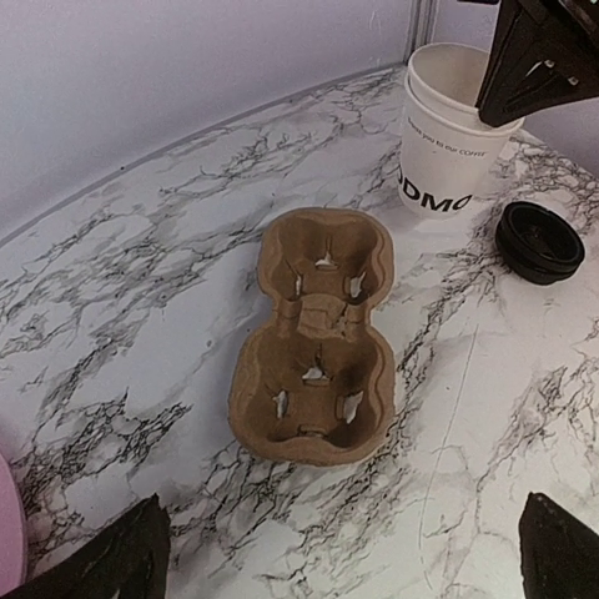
[request] Along the approach direction, how far must the gripper still advance to reach the brown moulded-pulp cup tray at (311,398) in inches? Digits only.
[reply] 7.3
[request] can u tell if the brown moulded-pulp cup tray at (311,398) is left or right of gripper
[reply] left
